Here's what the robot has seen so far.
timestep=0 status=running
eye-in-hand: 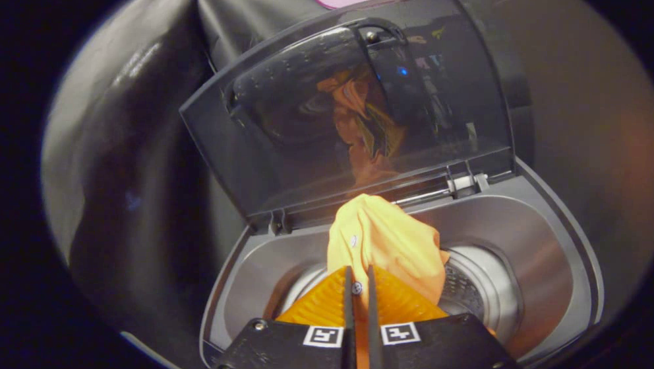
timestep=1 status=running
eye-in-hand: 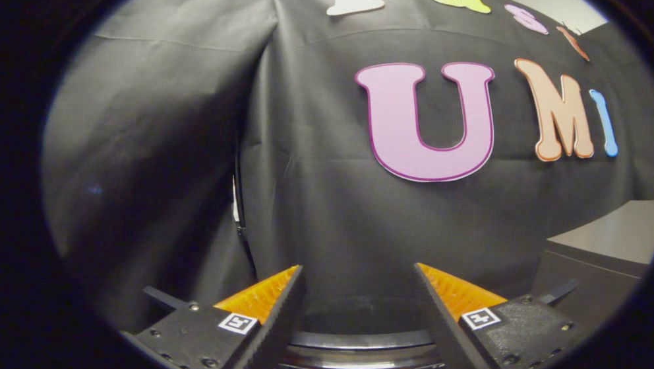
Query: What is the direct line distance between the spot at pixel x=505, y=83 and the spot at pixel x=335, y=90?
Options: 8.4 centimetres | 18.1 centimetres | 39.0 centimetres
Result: 39.0 centimetres
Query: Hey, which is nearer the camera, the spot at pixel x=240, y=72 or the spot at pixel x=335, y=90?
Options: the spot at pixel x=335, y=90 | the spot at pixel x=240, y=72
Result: the spot at pixel x=240, y=72
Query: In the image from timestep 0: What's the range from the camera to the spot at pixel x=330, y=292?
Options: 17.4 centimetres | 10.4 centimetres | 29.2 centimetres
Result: 10.4 centimetres
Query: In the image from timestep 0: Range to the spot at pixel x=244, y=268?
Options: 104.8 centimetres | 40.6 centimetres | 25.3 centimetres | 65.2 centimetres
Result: 25.3 centimetres
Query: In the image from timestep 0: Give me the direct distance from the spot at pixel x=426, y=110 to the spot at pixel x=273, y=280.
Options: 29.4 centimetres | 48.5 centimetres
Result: 29.4 centimetres
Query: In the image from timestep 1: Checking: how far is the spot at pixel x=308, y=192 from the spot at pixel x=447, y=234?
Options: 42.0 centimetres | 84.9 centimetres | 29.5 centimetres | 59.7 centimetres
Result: 29.5 centimetres
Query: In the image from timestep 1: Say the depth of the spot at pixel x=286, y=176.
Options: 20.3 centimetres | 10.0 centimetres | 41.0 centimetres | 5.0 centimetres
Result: 41.0 centimetres
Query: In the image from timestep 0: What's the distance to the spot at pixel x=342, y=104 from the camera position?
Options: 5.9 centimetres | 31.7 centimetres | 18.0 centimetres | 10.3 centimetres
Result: 18.0 centimetres
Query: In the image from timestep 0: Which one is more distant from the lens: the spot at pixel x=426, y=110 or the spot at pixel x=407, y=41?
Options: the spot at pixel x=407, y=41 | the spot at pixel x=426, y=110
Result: the spot at pixel x=426, y=110
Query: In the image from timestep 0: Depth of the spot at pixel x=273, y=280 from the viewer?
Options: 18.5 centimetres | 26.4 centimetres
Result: 26.4 centimetres
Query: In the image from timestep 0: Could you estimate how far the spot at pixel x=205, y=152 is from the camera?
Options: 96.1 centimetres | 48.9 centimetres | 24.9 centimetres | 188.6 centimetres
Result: 24.9 centimetres
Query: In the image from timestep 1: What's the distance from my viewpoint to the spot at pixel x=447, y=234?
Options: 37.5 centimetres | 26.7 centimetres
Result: 37.5 centimetres
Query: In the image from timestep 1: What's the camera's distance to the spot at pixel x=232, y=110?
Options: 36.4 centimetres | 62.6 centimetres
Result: 36.4 centimetres
